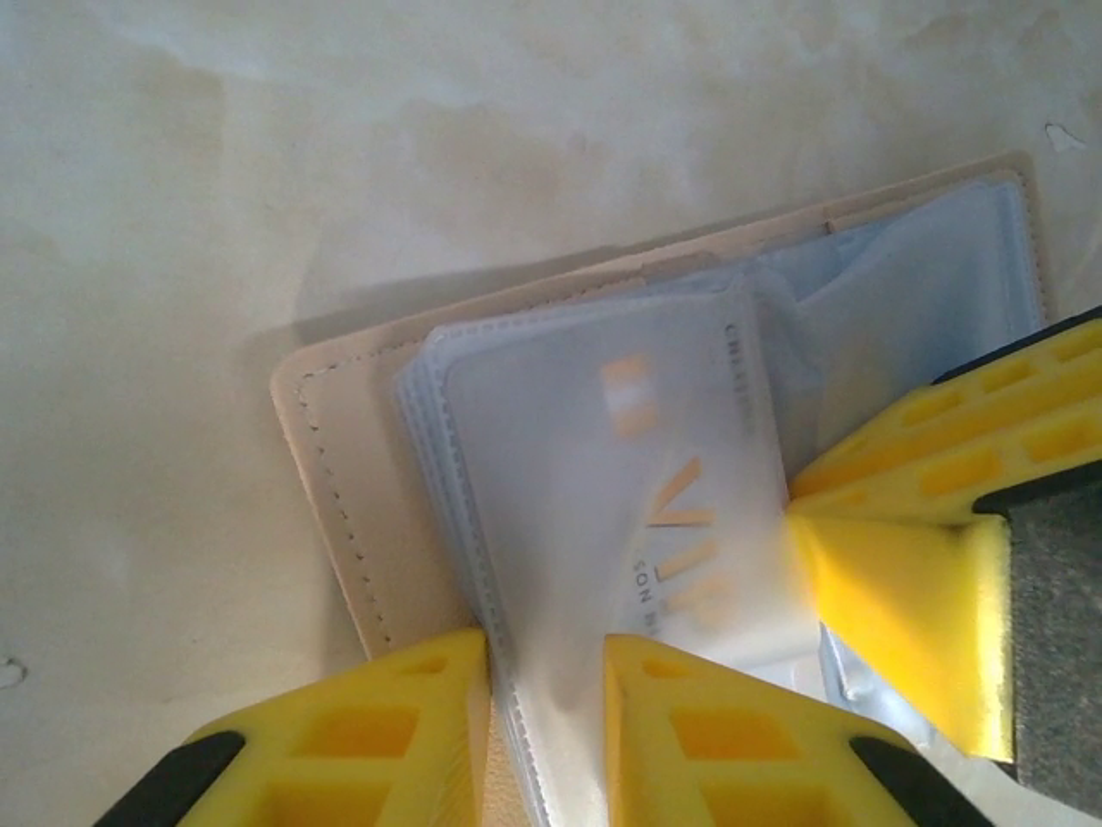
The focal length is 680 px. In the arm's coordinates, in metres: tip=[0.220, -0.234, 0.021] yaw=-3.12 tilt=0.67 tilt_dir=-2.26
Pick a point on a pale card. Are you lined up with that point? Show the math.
Pale card: at (603, 500)
Where the gripper would land, going straight down: (544, 665)
Gap right in the image ≈ 0.008 m
Gap up in the image ≈ 0.023 m
Image right, in the arm's axes = (cos(yaw), sin(yaw)) = (cos(-3.12), sin(-3.12)) = (-1.000, -0.022)
Image up, in the arm's axes = (-sin(yaw), cos(yaw)) = (0.022, -1.000)
Move = gap right × image right + gap up × image up = 0.008 × (-1.000, -0.022) + 0.023 × (0.022, -1.000) = (-0.007, -0.023) m
Goal = tip + move = (0.220, -0.234) + (-0.007, -0.023) = (0.213, -0.257) m
Distance to move = √((-0.007)² + (-0.023)²) = 0.024 m
Lined up (within 0.02 m)? 0.024 ≥ 0.02, so no
